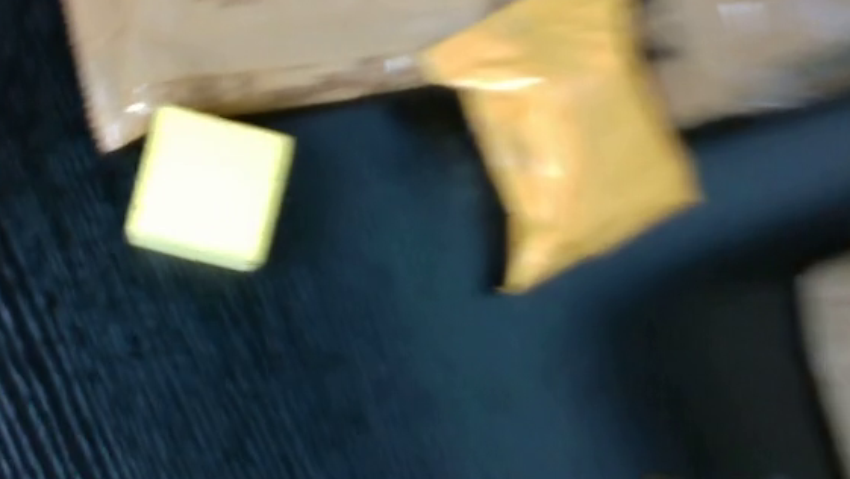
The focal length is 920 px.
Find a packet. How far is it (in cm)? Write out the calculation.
Position in the image: (570, 118)
Opposite edges: (482, 156), (660, 95)
Apparent span = sqrt((660 - 482)^2 + (156 - 95)^2) = 188 px
Physical span: about 6.1 cm
Depth = focal length * physical span / apparent span = 920 * 6.1 / 188 = 29.9 cm
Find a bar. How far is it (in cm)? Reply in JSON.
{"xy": [288, 21], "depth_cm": 27.7}
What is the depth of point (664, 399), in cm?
30.9
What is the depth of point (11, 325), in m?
0.26
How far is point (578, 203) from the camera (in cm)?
28.6
